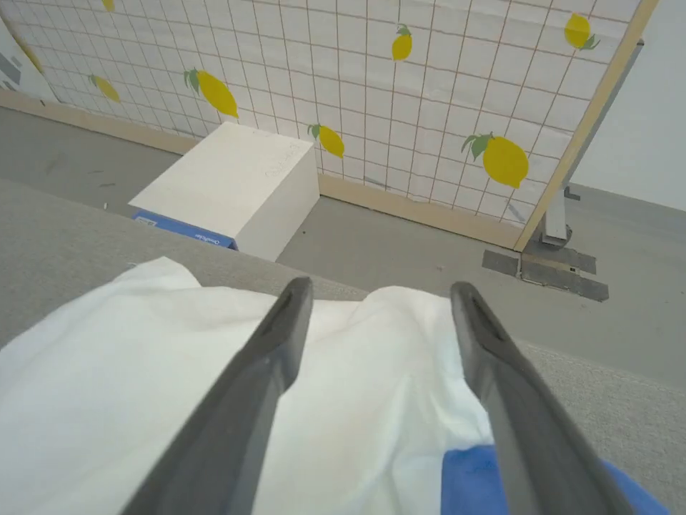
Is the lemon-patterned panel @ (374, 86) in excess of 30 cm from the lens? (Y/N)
Y.
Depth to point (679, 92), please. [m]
0.547 m.
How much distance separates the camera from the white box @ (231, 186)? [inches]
25.8 in.
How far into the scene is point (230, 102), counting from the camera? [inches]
29.3 in.
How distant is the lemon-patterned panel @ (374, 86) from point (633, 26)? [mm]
363 mm.
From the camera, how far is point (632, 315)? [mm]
623 mm.
